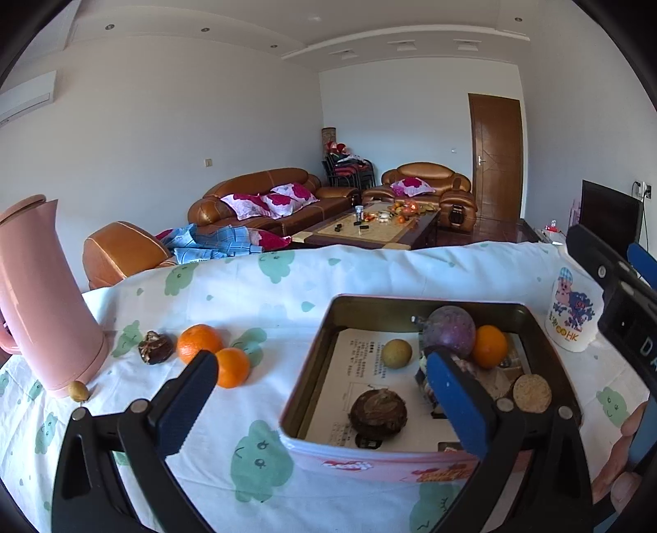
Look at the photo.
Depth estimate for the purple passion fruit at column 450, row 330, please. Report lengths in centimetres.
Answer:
17.7
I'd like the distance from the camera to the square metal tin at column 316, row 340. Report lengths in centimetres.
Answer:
18.4
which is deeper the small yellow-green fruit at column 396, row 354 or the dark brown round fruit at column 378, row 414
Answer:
small yellow-green fruit
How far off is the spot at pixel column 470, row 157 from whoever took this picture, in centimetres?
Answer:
311.1
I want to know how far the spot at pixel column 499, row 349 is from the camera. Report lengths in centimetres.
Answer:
17.0
